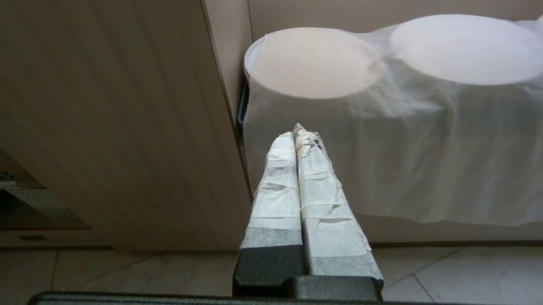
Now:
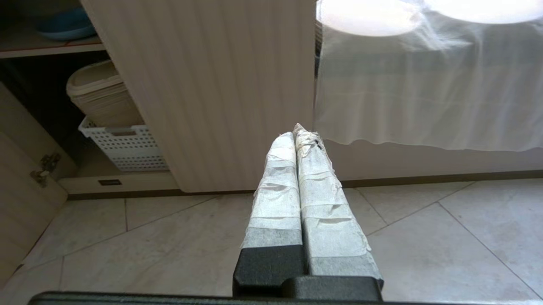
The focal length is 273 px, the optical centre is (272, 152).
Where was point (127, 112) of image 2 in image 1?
hidden
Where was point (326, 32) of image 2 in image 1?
[253, 89]
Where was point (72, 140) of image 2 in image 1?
hidden
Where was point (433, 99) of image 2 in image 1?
[397, 171]
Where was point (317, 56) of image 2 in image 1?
[241, 120]
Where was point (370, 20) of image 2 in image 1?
[314, 72]
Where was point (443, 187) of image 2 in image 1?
[421, 255]
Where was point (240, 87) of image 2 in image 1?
[148, 155]
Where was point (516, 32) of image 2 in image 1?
[501, 96]
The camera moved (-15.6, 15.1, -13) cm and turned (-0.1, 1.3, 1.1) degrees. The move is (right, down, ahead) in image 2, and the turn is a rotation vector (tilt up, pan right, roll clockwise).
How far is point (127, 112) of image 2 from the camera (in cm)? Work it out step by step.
Match in image 1: hidden, so can't triangulate
Depth by eye ~ 77.1 cm
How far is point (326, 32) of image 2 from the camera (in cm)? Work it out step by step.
Match in image 1: (253, 89)
Lens distortion: small
Without the rotation = (253, 89) rotated by (0.1, -1.3, -1.1) degrees = (246, 89)
Disparity in x = 246 - 326 = -80 px
Pixels from centre = 246 - 272 = -26 px
Depth = (focal length * move right - pixels from centre * move ahead) / disparity = (273 * (-15.6) - (-26) * (-13)) / (-80) = (-4258.8 - 338) / (-80) = -4596.8 / (-80) = 57.5 cm
